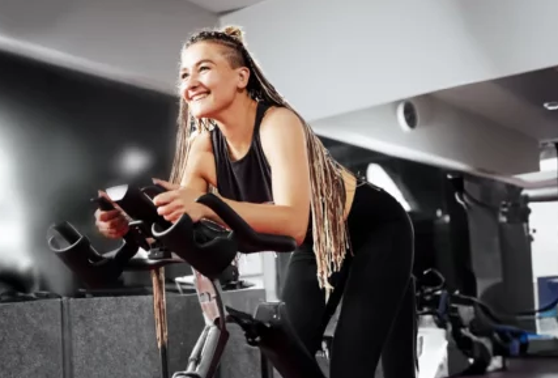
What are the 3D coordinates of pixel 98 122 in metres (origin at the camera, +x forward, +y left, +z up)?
(4.56, 1.02, 0.38)

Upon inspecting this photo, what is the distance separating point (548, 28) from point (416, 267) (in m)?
1.19

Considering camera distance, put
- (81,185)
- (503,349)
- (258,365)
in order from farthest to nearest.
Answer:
1. (258,365)
2. (81,185)
3. (503,349)

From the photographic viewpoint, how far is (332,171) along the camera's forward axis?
1805 mm

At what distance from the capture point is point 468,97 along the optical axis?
378 cm

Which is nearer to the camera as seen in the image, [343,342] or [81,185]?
[343,342]

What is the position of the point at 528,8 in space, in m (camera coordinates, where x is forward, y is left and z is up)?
(3.68, -1.11, 0.81)

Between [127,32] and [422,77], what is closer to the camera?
[422,77]

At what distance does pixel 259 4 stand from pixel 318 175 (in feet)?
10.5

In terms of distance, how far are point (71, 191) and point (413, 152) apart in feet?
6.04

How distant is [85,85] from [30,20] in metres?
0.49

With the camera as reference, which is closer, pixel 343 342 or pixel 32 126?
pixel 343 342

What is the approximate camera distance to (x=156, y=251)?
155 centimetres

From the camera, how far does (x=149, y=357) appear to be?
455cm

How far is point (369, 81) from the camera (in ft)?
13.8

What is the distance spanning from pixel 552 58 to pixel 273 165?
92.5 inches

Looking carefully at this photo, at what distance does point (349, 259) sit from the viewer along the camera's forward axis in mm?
1903

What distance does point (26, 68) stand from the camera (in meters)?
4.18

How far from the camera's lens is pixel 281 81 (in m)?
4.63

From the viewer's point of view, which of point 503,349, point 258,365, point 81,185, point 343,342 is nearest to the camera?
point 343,342

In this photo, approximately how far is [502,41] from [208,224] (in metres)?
2.75

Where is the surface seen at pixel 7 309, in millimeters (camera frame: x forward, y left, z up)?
(3853, 1293, -572)

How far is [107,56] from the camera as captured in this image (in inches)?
182
